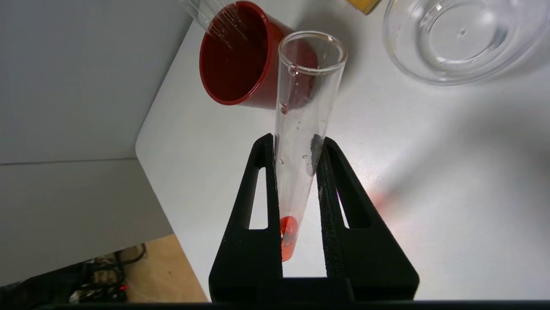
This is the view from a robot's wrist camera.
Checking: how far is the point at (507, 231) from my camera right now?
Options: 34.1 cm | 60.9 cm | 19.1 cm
19.1 cm

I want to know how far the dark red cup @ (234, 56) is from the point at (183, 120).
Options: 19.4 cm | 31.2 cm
19.4 cm

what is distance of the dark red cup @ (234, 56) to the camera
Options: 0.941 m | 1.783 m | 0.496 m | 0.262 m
0.262 m

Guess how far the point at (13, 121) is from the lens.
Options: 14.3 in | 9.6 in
14.3 in

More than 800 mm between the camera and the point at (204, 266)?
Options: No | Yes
No

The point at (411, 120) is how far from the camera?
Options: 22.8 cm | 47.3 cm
22.8 cm

